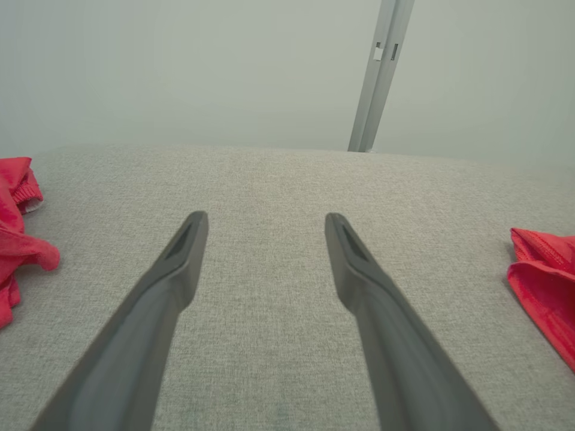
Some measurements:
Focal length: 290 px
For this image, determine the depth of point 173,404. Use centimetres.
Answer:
15.7 cm from the camera.
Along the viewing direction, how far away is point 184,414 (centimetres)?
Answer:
Maybe 15.5 cm.
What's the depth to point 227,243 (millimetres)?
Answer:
Around 252 mm.
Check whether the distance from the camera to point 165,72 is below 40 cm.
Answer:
No.
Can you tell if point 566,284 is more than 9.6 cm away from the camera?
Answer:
Yes.
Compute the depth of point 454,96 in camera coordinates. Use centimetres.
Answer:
That's 74.9 cm.
